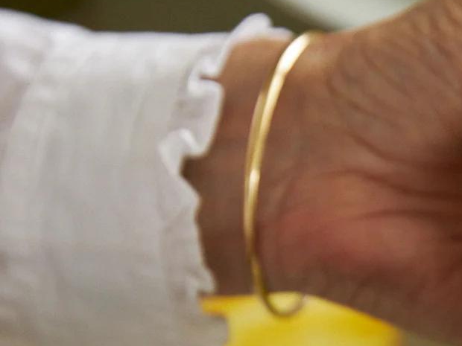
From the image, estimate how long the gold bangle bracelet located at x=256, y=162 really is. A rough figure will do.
~6 cm
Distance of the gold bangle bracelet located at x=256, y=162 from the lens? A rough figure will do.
~49 cm
